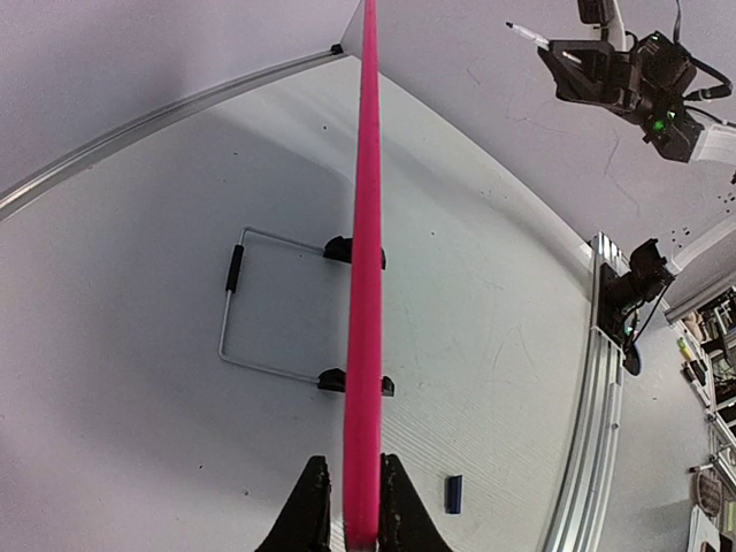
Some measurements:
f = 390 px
Camera-to-point x=250, y=511 range? No need to be exact. Answer: ~0.27 m
Camera-to-point x=692, y=299 range? No need to be exact. Answer: ~0.71 m
Camera-to-point x=384, y=240 range? No need to be exact. Answer: ~0.51 m
Camera-to-point x=265, y=457 range? No need to be exact. Answer: ~0.31 m
Camera-to-point x=263, y=219 range? No need to be exact. Answer: ~0.45 m
Camera-to-point x=205, y=352 range? No need to be exact. Answer: ~0.34 m
Depth reading at point x=160, y=110? No need to be exact. Answer: ~0.50 m
In three-dimensional space, how far apart are point x=250, y=511 and point x=205, y=352? No need to be exact. Answer: ~0.15 m
